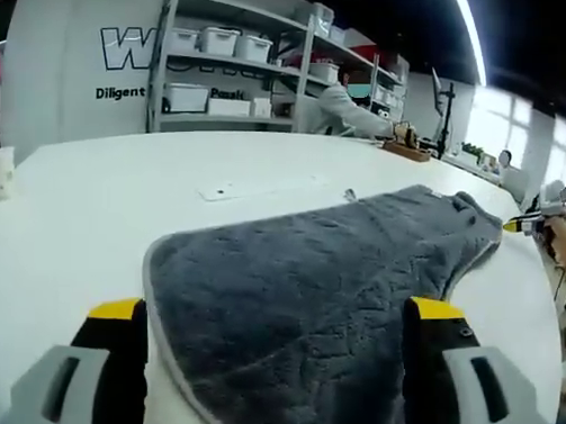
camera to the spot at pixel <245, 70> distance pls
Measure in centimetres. About 246.8 centimetres.
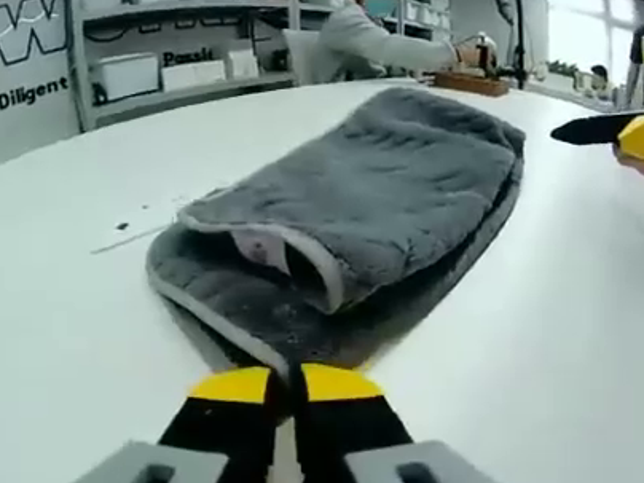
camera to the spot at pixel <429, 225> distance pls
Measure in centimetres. About 17.4 centimetres.
